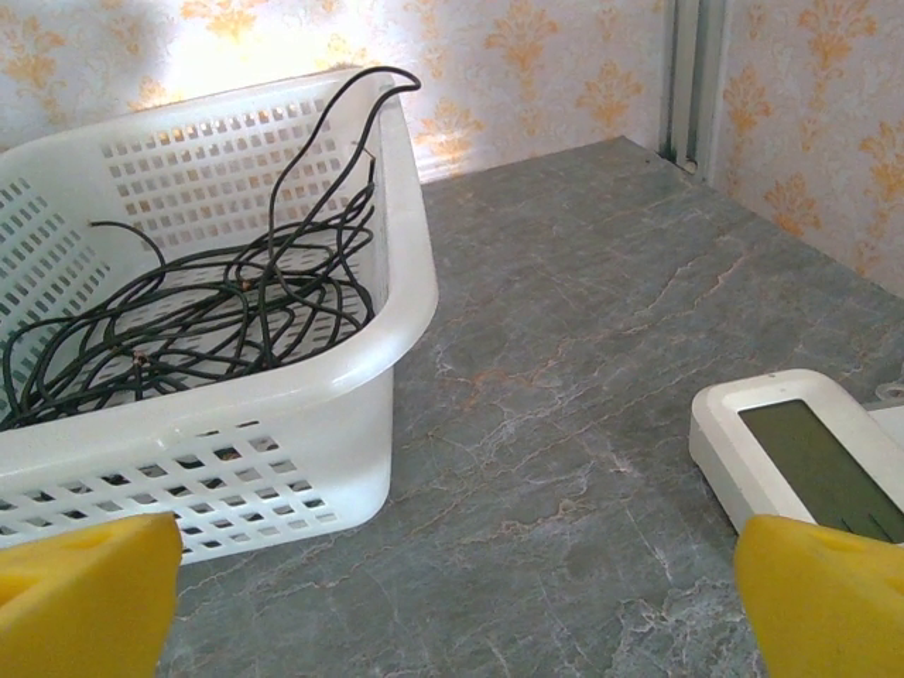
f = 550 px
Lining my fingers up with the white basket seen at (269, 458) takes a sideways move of 5.1 centimetres left.
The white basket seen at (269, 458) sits 14.7 centimetres from the camera.
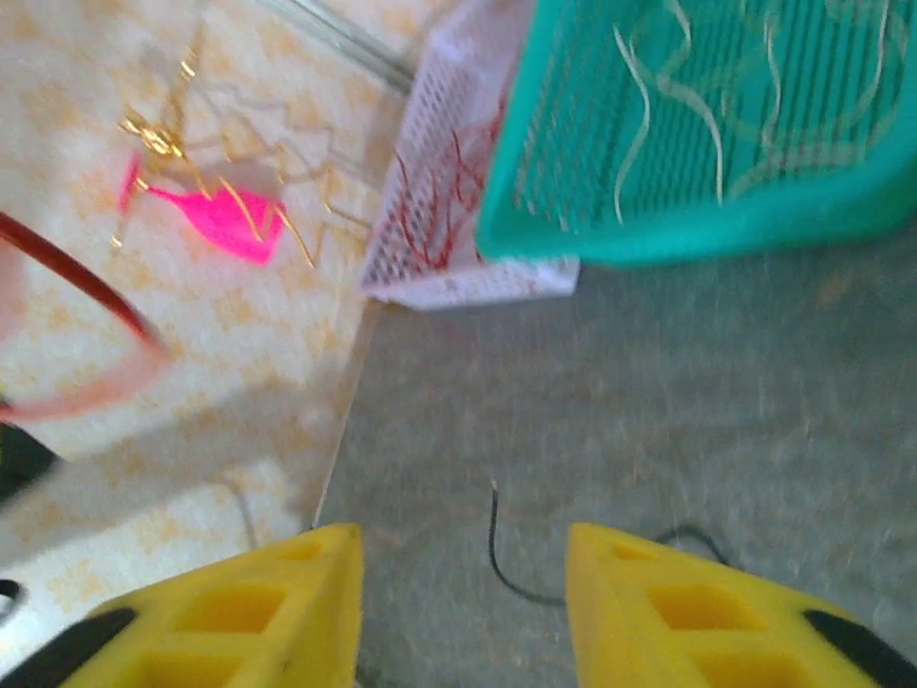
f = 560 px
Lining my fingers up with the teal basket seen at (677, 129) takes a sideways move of 15.7 centimetres right.
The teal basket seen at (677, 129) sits 41.3 centimetres from the camera.
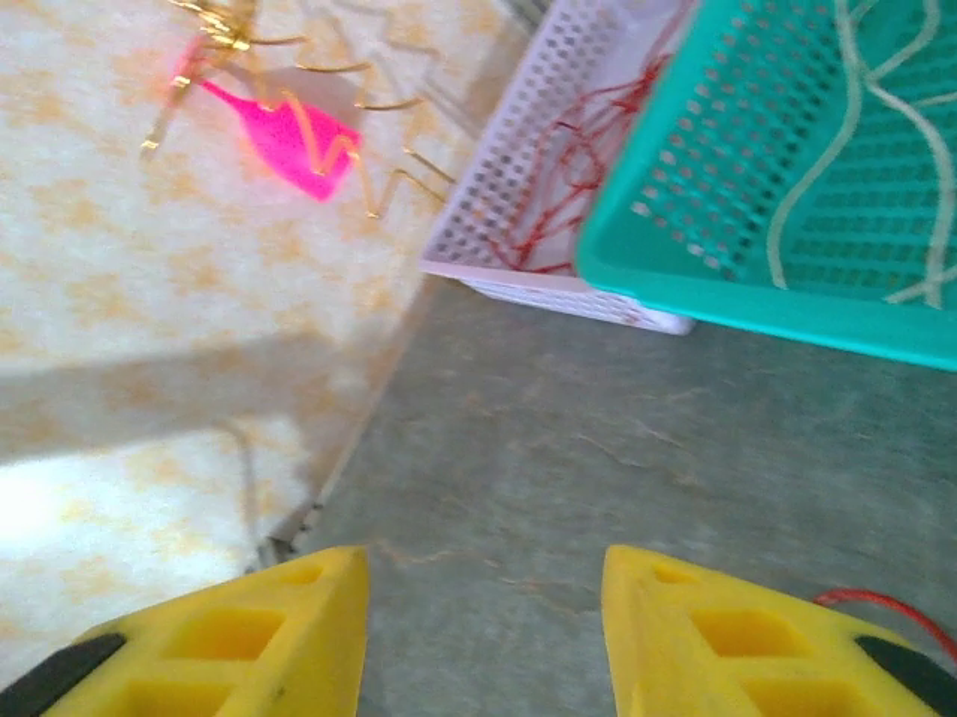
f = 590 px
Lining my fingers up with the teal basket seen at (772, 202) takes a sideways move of 16.5 centimetres right.
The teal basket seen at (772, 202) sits 33.4 centimetres from the camera.
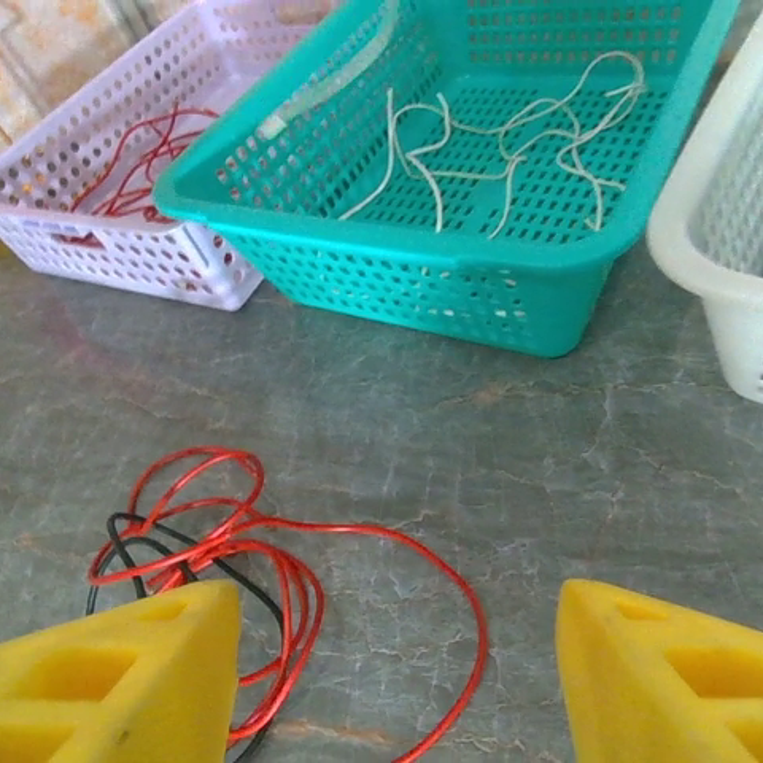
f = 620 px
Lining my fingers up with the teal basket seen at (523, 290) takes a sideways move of 5.4 centimetres right.
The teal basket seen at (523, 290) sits 26.8 centimetres from the camera.
